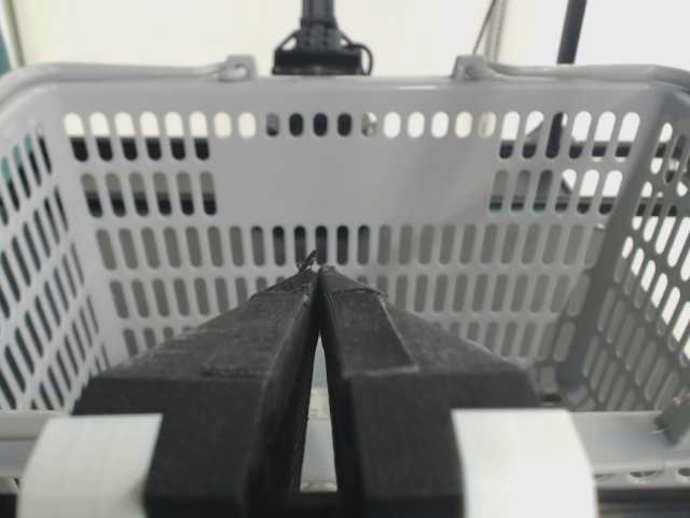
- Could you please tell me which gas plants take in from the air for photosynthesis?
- Plants take in carbon dioxide for photosynthesis.
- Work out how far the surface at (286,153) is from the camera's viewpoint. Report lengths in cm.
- The depth of the surface at (286,153) is 43.9 centimeters.
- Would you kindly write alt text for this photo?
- Dark gripper fingers with white patches reach towards a grey plastic basket with slotted sides.
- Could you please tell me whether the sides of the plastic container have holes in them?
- Yes, its sides have rows of rounded slots.
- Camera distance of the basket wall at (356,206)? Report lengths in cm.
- From the lens, the basket wall at (356,206) is about 46.9 centimeters away.
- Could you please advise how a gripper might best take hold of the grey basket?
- It would be best to grip the basket firmly by its top rim, keeping it level as it is lifted.
